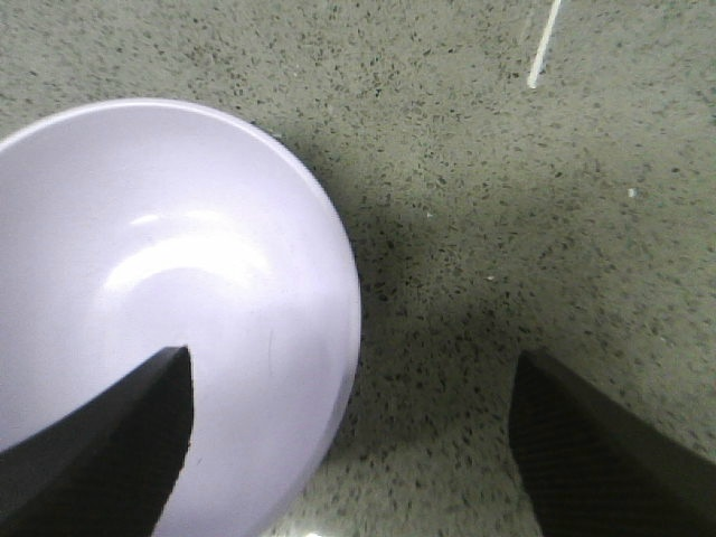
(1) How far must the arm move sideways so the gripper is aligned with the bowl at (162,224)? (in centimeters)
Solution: 6.9 cm left
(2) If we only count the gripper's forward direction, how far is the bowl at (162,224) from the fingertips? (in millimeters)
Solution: 88 mm
